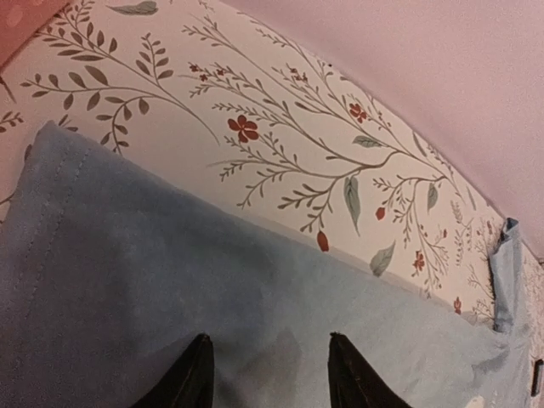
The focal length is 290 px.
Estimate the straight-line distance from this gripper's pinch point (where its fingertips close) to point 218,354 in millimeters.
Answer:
21

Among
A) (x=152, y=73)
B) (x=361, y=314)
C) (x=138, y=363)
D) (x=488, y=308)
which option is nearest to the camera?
(x=138, y=363)

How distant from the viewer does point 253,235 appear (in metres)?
0.12

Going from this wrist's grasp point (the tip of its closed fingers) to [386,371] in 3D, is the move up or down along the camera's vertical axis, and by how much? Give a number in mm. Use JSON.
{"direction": "down", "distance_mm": 44}

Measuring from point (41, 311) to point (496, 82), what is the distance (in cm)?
31.3

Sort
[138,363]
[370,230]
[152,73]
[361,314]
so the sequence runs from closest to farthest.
[138,363]
[152,73]
[361,314]
[370,230]

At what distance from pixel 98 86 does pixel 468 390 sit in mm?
328

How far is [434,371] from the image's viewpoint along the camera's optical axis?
0.15 metres

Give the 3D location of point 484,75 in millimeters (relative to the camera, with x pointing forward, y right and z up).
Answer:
(174, 172, 100)

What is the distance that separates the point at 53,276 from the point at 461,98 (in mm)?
291

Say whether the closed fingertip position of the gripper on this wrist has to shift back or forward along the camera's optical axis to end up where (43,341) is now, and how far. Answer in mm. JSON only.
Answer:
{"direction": "back", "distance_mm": 26}

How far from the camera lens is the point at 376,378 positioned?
0.06m

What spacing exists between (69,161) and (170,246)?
51 mm

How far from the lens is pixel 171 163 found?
0.11m

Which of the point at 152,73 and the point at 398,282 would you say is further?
the point at 398,282

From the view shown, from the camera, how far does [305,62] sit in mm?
174

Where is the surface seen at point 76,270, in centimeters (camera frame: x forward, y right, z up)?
(8.1, -6.5, -2.4)

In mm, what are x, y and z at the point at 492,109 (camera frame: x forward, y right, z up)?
(199, 201, 82)

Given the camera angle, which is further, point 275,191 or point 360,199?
point 360,199

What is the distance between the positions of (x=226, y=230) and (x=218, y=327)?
0.04 metres

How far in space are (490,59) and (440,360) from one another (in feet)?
0.75

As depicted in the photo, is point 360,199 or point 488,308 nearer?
point 360,199

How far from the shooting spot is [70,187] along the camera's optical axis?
0.09 metres

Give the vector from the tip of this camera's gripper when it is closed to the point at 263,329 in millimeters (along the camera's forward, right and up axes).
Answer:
(16, -3, 0)

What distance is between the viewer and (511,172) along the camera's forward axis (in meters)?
0.27

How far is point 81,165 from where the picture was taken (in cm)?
9.2

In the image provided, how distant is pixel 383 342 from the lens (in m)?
0.14
